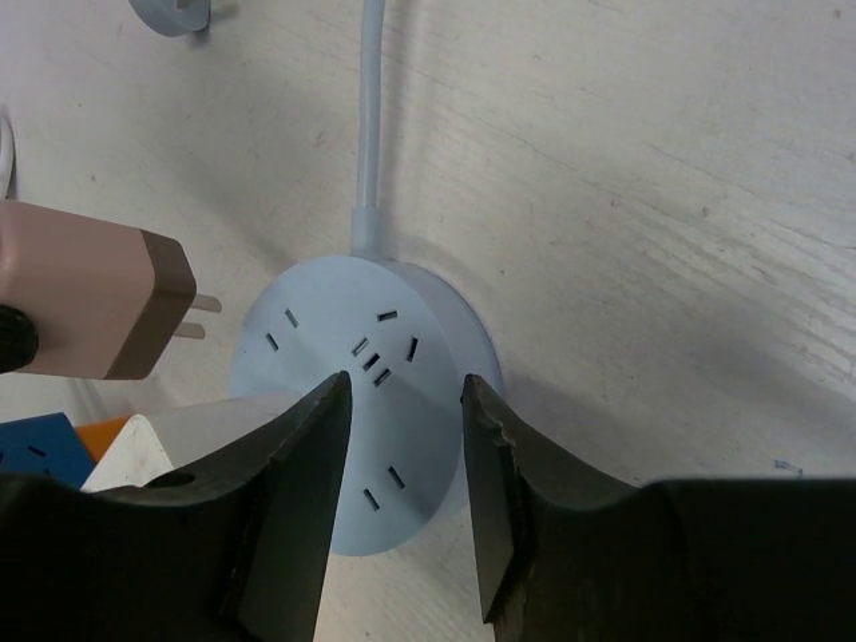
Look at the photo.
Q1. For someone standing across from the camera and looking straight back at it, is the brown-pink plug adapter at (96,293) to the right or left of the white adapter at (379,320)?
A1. Right.

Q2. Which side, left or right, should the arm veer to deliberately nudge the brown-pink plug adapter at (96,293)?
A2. Left.

